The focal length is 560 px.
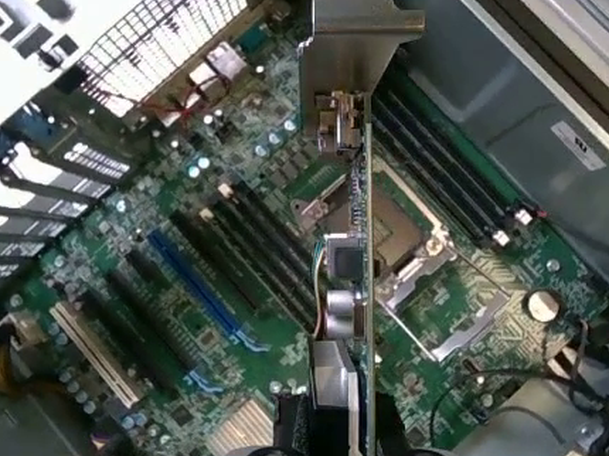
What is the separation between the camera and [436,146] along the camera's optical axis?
0.385 metres

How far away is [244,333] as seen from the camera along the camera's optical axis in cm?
37.2

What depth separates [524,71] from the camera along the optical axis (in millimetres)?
247

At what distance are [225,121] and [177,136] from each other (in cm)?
3.6

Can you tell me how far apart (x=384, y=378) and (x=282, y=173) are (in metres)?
0.156

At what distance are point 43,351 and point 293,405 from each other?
32.3 cm

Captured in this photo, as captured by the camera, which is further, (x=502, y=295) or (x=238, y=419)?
(x=238, y=419)

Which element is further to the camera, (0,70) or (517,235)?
(0,70)

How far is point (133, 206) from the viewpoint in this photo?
394 mm

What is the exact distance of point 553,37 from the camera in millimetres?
236

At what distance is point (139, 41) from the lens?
0.971 feet

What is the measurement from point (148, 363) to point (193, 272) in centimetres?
7.0

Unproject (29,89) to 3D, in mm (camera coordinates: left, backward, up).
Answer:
(123, -243, 62)

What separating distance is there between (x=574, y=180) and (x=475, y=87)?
2.92 inches

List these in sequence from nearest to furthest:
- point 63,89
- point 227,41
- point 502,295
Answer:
point 63,89 → point 502,295 → point 227,41

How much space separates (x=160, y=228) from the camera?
39.1 centimetres

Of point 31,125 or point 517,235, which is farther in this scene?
point 517,235

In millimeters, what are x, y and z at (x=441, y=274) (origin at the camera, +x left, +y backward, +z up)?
(-93, -383, -31)

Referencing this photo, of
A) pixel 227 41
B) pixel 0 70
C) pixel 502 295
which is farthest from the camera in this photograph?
pixel 0 70

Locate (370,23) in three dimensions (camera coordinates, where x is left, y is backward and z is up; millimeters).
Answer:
(-13, -105, 39)

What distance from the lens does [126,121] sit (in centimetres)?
36.1

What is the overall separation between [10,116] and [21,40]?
174mm

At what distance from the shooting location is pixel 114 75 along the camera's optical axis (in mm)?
310
